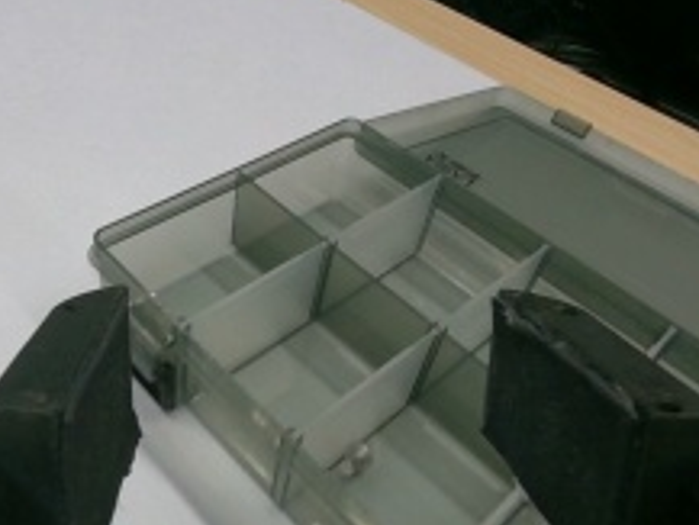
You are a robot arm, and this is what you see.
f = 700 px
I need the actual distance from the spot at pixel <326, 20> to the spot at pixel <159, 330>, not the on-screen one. 30.6 cm
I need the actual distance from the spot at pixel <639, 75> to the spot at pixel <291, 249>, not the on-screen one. 183.5 cm
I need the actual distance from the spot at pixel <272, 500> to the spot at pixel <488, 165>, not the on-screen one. 20.2 cm
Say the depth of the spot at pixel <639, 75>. 187.7 cm
